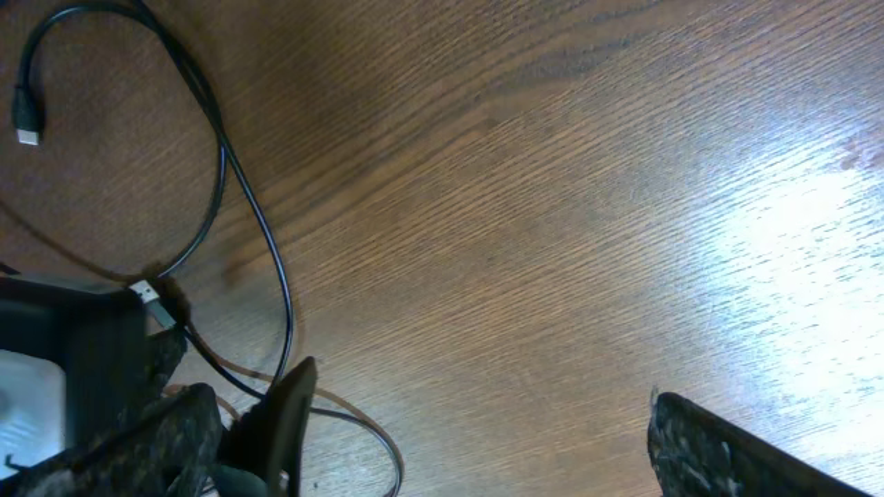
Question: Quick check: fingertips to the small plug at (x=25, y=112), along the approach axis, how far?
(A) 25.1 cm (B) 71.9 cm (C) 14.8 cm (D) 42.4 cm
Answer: (C) 14.8 cm

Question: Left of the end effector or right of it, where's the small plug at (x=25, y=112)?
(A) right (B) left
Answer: (B) left

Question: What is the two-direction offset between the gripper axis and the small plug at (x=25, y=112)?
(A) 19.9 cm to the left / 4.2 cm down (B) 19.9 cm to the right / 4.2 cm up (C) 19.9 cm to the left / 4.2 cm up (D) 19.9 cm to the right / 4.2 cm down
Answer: (C) 19.9 cm to the left / 4.2 cm up

